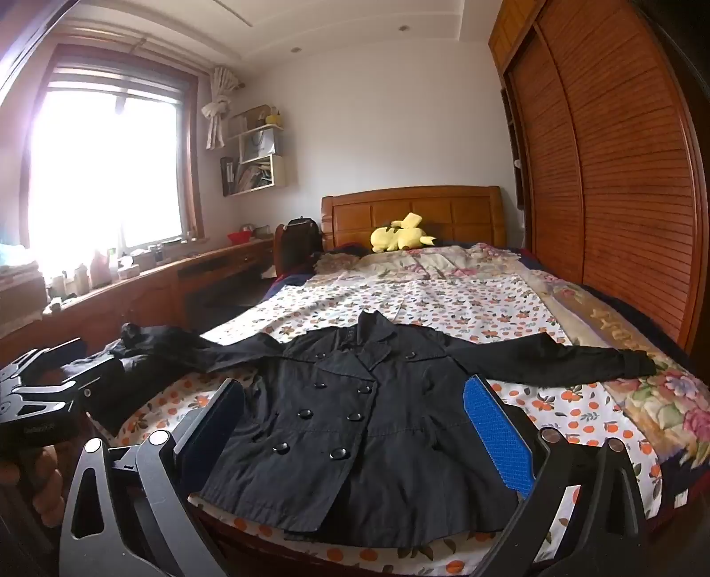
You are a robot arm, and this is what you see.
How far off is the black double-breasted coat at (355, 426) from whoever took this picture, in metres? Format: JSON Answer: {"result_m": 0.404}
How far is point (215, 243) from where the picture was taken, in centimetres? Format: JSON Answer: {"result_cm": 209.7}
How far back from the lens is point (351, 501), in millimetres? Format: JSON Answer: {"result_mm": 263}
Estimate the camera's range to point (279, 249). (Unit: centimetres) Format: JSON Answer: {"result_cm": 153.1}
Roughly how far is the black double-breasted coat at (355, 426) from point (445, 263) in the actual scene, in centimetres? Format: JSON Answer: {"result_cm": 136.6}
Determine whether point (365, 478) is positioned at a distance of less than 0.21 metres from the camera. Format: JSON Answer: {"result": false}
